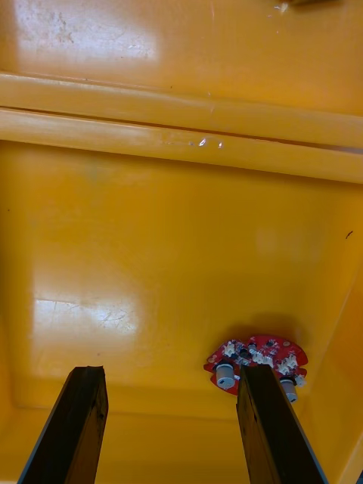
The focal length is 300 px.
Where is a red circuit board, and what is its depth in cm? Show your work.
Pixel: (261, 353)
Edges: (207, 359), (306, 372)
Span in the image = √((306 - 207)² + (372 - 359)²) = 100 px
Real span ≈ 9.4 cm
Distance = focal length × real span / span in the image = 300 × 9.4 / 100 = 28.2 cm
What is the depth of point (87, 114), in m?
0.143
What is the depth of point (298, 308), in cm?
26.3
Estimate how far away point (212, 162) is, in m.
0.153
